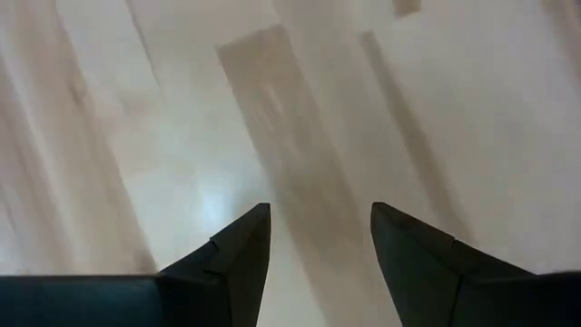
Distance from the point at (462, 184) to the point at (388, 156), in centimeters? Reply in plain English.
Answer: The distance of the point at (388, 156) from the point at (462, 184) is about 5.0cm.
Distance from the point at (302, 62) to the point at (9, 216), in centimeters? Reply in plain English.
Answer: The distance of the point at (9, 216) from the point at (302, 62) is about 21.4cm.
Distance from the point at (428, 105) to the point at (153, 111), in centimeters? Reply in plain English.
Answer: The distance of the point at (153, 111) from the point at (428, 105) is about 17.7cm.
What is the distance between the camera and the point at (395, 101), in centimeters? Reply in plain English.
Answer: From the lens, the point at (395, 101) is about 18.8cm away.
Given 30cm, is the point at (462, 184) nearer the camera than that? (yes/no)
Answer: Yes
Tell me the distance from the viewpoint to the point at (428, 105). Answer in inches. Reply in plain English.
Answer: The point at (428, 105) lies at roughly 7.4in from the camera.
